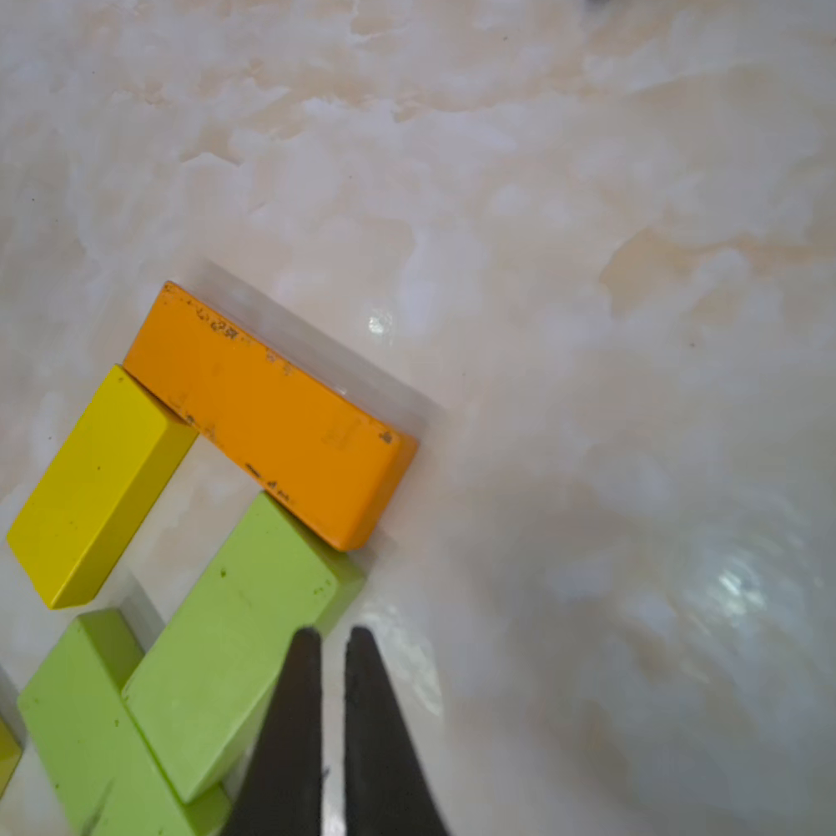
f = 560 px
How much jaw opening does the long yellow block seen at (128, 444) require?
3.3 centimetres wide.
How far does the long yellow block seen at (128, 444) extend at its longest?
I make the long yellow block seen at (128, 444) about 6.2 centimetres.
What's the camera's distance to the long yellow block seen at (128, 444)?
Looks like 15.9 centimetres.
